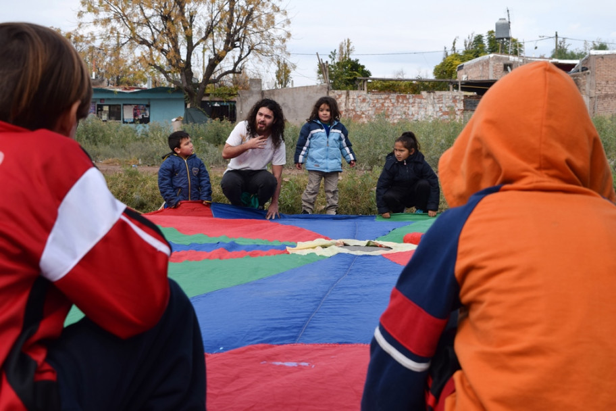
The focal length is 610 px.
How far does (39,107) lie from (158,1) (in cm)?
1828

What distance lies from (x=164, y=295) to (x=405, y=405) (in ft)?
1.82

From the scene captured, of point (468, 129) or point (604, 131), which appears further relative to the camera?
point (604, 131)

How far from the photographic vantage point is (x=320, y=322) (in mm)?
2602

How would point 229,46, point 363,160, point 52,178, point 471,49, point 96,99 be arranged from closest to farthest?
point 52,178 → point 363,160 → point 229,46 → point 96,99 → point 471,49

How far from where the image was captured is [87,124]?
1421cm

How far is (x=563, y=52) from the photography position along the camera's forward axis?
46.7 metres

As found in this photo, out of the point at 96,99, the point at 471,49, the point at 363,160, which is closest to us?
the point at 363,160

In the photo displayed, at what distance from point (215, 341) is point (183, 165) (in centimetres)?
405

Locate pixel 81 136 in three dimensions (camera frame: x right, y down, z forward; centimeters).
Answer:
(-507, -153, 1354)

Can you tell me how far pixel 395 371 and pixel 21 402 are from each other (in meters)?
0.71

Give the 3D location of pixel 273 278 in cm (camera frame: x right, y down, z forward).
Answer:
(-19, 41, 339)

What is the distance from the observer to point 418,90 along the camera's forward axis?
82.6 ft

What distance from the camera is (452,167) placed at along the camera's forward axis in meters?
1.38

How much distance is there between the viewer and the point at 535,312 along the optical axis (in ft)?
3.44

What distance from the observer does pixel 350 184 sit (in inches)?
286

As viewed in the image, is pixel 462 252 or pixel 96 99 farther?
pixel 96 99

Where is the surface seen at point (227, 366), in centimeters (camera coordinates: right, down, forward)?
(-28, 56, 211)

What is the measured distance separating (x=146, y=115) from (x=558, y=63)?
2183 centimetres

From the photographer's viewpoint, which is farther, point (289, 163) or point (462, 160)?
point (289, 163)

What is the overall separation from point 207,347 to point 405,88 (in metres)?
23.7

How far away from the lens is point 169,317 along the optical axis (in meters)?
1.32

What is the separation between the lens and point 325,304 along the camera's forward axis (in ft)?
9.30
